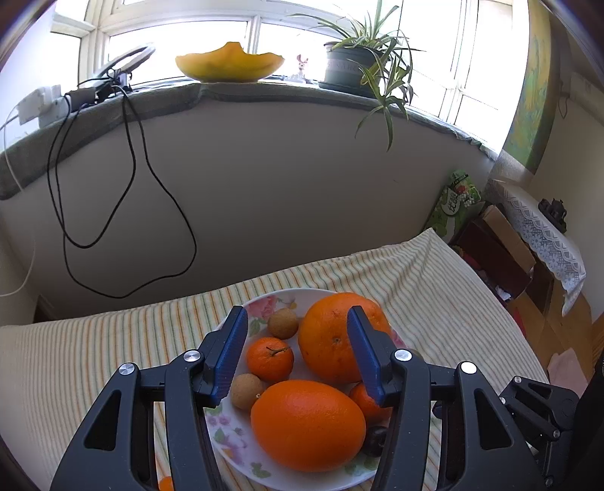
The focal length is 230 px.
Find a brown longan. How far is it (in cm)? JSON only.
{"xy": [283, 323], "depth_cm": 18.1}
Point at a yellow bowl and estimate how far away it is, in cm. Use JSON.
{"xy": [230, 64], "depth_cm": 23.1}
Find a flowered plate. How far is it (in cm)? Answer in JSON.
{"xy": [242, 446], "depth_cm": 11.3}
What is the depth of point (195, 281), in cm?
45.5
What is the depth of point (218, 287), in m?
0.500
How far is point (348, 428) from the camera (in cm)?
10.2
